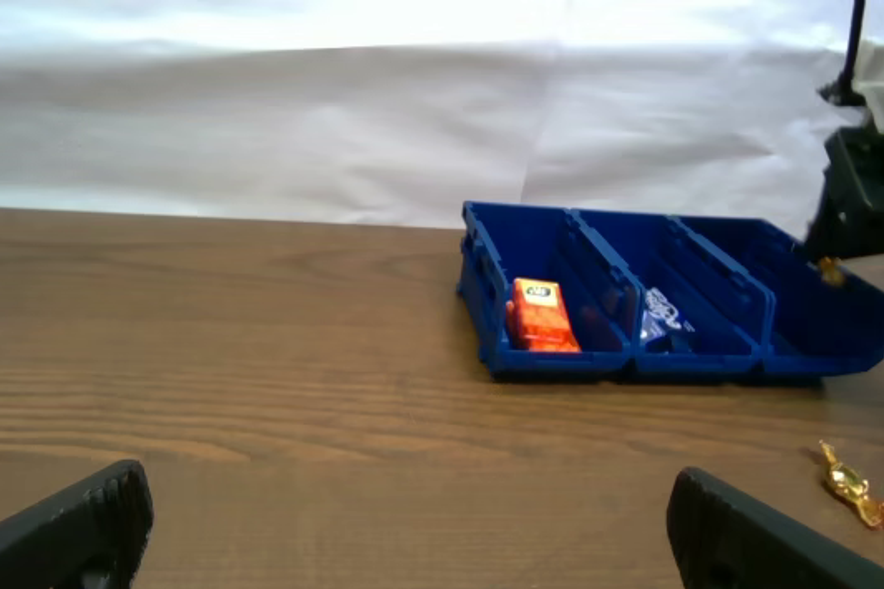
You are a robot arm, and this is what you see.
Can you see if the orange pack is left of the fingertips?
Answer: no
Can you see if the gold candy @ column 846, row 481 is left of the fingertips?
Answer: no
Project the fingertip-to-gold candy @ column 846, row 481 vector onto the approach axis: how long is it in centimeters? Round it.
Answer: 19 centimeters
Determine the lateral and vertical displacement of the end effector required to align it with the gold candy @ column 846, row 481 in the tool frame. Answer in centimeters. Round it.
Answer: right 26 centimeters, down 17 centimeters
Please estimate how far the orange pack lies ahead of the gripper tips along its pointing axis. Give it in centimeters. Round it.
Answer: 28 centimeters
